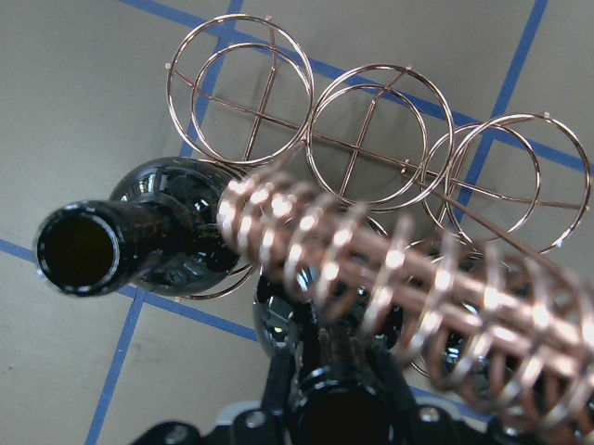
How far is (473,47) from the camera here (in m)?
0.354

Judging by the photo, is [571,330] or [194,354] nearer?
[571,330]

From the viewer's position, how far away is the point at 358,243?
152 mm

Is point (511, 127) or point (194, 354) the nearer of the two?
point (511, 127)

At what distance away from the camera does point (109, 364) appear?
0.395m

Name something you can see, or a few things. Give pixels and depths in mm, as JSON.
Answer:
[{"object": "twisted handle", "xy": [391, 269], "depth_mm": 146}]

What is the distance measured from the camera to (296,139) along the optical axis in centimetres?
33.9

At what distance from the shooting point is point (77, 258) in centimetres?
12.0

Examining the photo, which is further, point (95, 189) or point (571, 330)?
point (95, 189)

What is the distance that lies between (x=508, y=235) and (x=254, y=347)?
0.237m

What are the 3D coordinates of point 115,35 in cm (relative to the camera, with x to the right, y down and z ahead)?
(-15.8, -15.5, 36.0)

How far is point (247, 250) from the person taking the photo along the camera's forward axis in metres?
0.164

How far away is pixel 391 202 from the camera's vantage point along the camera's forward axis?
1.216 feet

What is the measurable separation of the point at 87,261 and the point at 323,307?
9.1cm

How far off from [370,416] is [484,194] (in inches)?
11.88

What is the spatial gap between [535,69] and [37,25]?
16.54 inches

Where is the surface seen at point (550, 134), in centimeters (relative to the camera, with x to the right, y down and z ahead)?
(21.0, -7.2, 36.1)

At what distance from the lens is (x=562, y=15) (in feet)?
1.151
